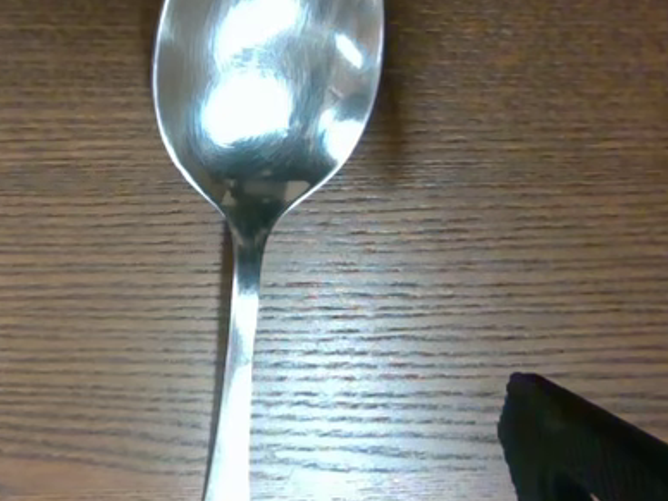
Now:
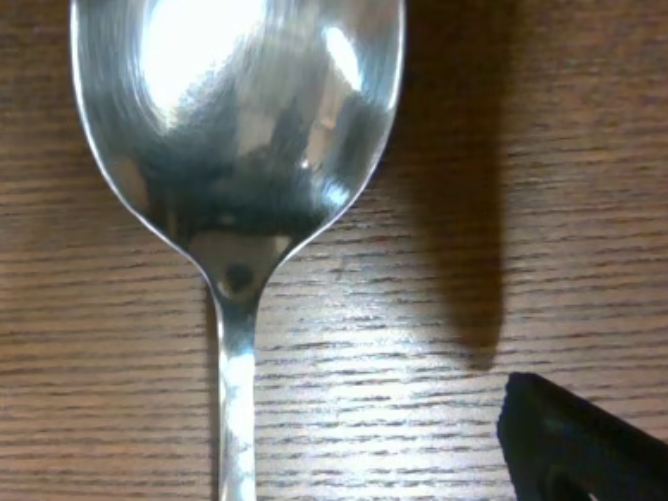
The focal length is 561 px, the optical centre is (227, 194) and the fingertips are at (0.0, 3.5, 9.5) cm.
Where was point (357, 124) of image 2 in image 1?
[354, 97]
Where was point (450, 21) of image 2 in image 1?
[398, 39]
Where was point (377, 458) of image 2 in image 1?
[346, 383]
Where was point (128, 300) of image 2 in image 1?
[163, 240]
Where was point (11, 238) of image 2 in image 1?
[77, 185]
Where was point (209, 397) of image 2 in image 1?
[218, 324]
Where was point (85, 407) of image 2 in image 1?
[118, 329]
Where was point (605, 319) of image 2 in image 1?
[520, 272]
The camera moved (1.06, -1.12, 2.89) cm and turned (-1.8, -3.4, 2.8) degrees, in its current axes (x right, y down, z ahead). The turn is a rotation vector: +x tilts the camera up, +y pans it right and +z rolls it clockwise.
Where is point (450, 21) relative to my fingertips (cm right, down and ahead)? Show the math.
In image 1: (398, 39)
Lens distortion: too large to triangulate
Depth by eye ≈ 7.7 cm
Right of the camera = (x - centre x) × depth / focal length = (450 - 227) × 7.7 / 561 = 3.1 cm
Down from the camera = (y - centre y) × depth / focal length = (21 - 194) × 7.7 / 561 = -2.4 cm
Offset = (right, down, depth) - fingertips = (3.1, -2.4, 7.7) - (0.0, 3.5, 9.5) = (3.1, -5.9, -1.8) cm
Would closing now pinch that exact spot? no
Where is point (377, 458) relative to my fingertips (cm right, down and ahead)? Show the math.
In image 1: (346, 383)
Lens distortion: small
Without the rotation = (346, 383) rotated by (1.8, 3.4, -2.8) degrees = (389, 359)
Parallax in y = 359 - 458 = -99 px
Pixels from centre = 359 - 194 = 165 px
Depth = (focal length × move down - pixels from centre × move ahead) / parallax = (561 × (-1.12) - 165 × 2.89) / (-99) = (-628.32 - 476.85) / (-99) = -1105.17 / (-99) = 11.2 cm
Right of the camera = (x - centre x) × depth / focal length = (377 - 227) × 11.2 / 561 = 3.0 cm
Down from the camera = (y - centre y) × depth / focal length = (458 - 194) × 11.2 / 561 = 5.3 cm
Offset = (right, down, depth) - fingertips = (3.0, 5.3, 11.2) - (0.0, 3.5, 9.5) = (3.0, 1.8, 1.7) cm
Would closing now pinch that exact spot? no
